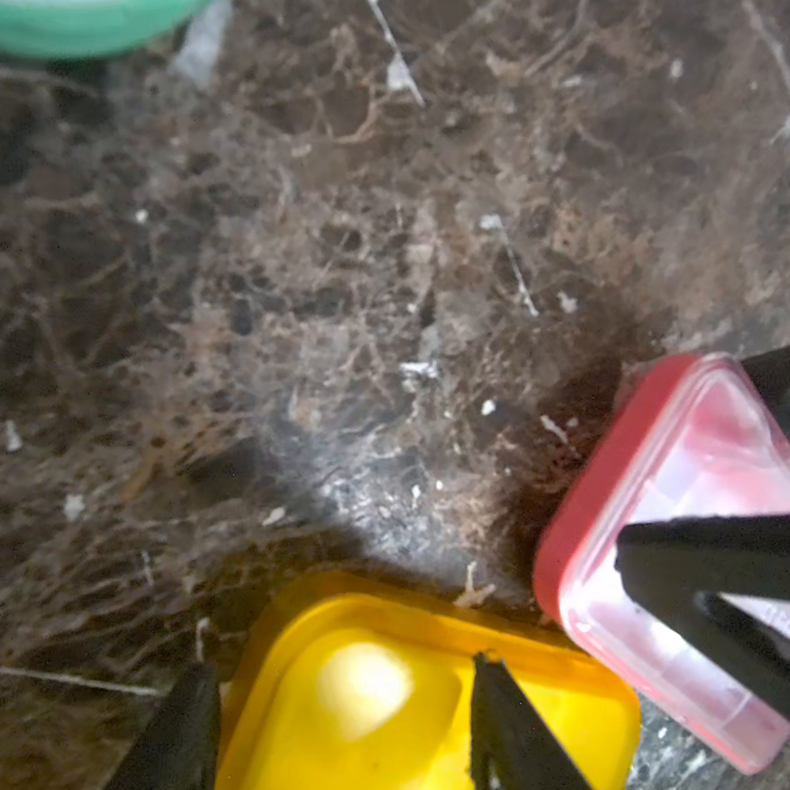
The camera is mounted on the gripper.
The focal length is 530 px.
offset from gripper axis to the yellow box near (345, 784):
Right 1mm; down 10mm.
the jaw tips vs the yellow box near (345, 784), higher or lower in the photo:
Higher.
